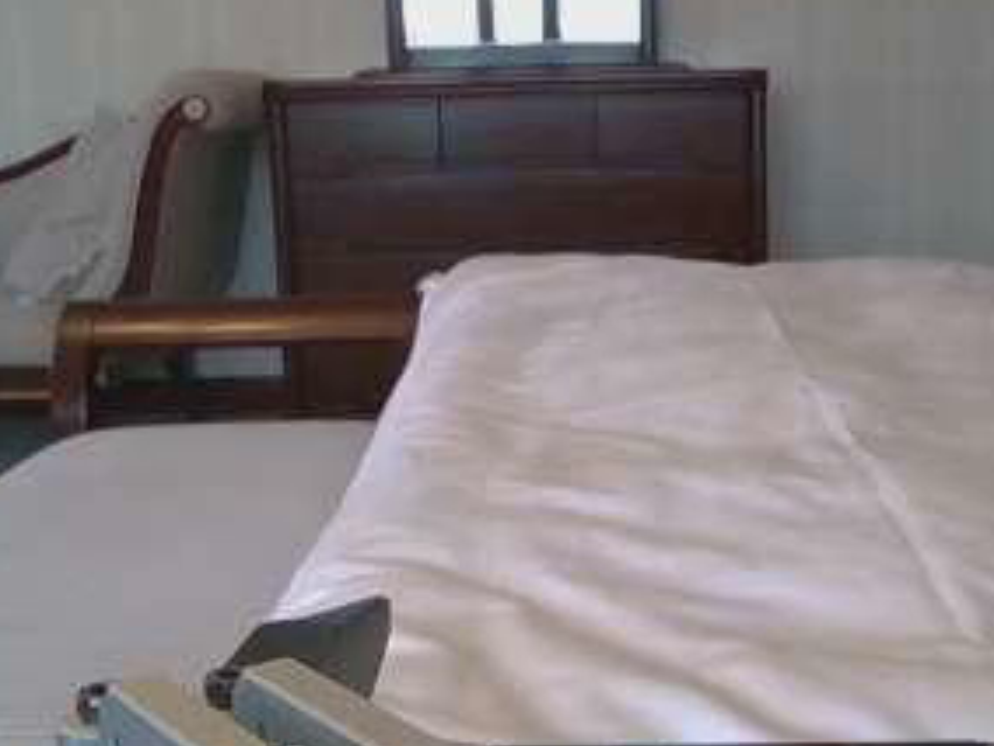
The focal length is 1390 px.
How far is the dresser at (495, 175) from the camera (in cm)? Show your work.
Real span: about 113.3 cm
Edges: (273, 190), (765, 158)
Span in the image = sqrt((765 - 273)^2 + (190 - 158)^2) = 493 px
Depth = focal length * real span / span in the image = 1390 * 113.3 / 493 = 319.4 cm
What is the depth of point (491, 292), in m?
1.52
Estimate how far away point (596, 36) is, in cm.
359.4
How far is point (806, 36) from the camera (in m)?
3.64
